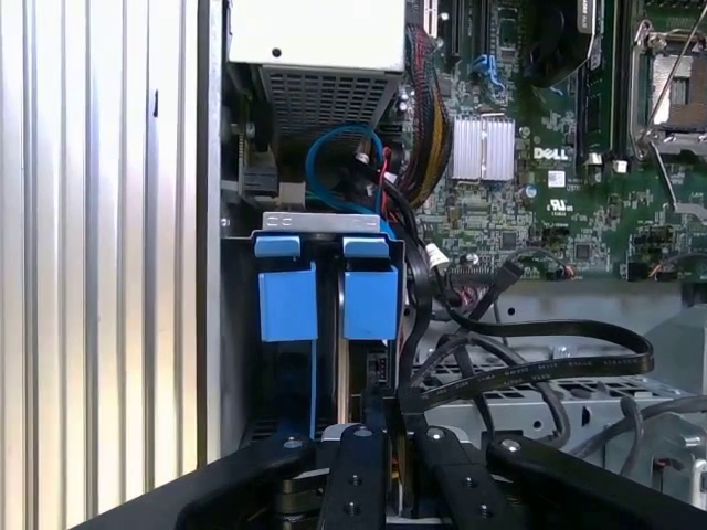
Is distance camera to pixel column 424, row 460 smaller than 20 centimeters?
yes
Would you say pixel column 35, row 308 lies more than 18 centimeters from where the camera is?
yes
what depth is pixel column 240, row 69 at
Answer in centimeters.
15 centimeters
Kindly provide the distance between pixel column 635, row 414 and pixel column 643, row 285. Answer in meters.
0.18 meters
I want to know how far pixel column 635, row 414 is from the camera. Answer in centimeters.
19 centimeters
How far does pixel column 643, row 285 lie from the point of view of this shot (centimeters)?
34 centimeters
